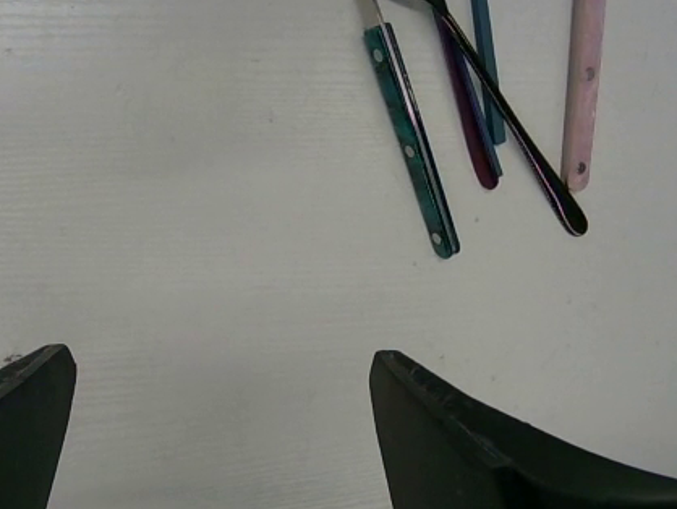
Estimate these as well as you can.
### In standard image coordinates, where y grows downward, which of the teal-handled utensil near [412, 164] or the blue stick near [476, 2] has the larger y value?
the teal-handled utensil

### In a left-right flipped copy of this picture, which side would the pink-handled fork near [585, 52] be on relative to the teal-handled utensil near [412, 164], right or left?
left

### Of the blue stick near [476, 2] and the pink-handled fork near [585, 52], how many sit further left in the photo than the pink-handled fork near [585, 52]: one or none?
one

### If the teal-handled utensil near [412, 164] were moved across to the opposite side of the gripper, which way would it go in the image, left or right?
left

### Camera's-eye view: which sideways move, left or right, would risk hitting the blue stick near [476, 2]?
right

